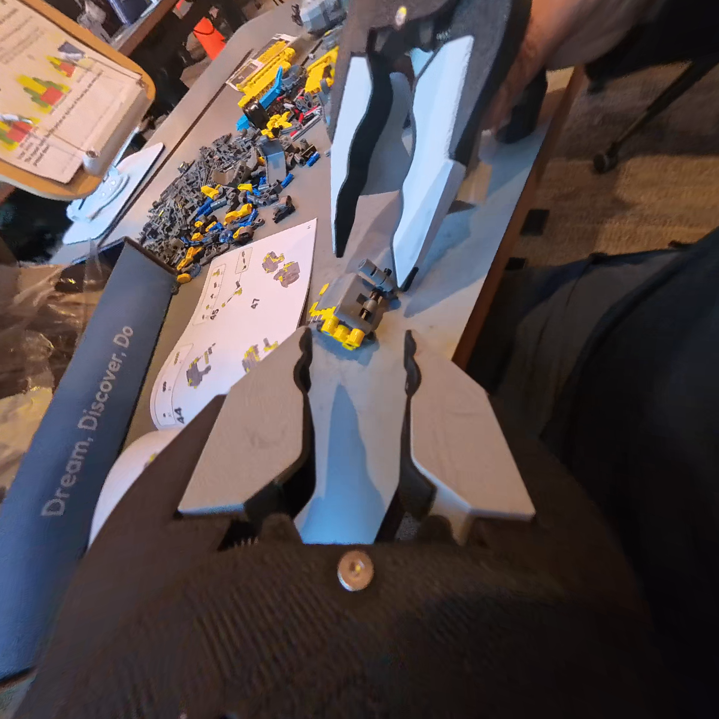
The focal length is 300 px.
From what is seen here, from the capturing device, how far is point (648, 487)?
11.0 cm

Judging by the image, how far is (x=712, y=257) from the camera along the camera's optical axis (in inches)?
5.12

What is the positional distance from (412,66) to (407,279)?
0.12 metres

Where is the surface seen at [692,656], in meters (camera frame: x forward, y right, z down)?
(0.087, 0.096, 0.086)

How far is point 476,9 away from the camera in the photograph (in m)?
0.11

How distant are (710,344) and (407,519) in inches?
6.55

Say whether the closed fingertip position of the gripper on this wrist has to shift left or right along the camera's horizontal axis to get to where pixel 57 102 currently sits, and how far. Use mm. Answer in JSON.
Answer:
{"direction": "left", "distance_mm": 419}

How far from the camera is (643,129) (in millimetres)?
916

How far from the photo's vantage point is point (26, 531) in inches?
7.33

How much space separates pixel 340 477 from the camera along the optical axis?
0.536 feet

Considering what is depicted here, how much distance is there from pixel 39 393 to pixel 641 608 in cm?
32.3

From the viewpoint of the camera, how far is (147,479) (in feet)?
0.22

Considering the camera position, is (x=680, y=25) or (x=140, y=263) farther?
(x=140, y=263)

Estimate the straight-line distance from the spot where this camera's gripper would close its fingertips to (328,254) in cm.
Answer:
11.7

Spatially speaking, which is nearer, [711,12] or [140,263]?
[711,12]

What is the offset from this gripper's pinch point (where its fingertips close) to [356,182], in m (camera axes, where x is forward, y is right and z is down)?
(0.033, -0.002, -0.094)

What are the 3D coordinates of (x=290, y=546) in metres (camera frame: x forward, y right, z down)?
(0.053, -0.012, 0.033)

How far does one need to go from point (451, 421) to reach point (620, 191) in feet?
3.88

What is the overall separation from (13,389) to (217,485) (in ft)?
0.88

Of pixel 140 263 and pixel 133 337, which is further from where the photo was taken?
pixel 140 263

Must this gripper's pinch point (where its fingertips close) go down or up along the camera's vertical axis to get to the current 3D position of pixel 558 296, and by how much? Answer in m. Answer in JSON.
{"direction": "up", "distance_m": 0.037}

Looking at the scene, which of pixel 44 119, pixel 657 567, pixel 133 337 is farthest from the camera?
pixel 44 119

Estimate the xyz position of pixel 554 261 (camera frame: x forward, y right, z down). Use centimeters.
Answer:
(86.8, 56.2, -28.3)

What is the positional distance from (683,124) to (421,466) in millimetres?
1405

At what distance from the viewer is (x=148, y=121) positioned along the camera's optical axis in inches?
82.96

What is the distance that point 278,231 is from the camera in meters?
0.29

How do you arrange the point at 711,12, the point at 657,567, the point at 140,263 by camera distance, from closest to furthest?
the point at 657,567 < the point at 711,12 < the point at 140,263
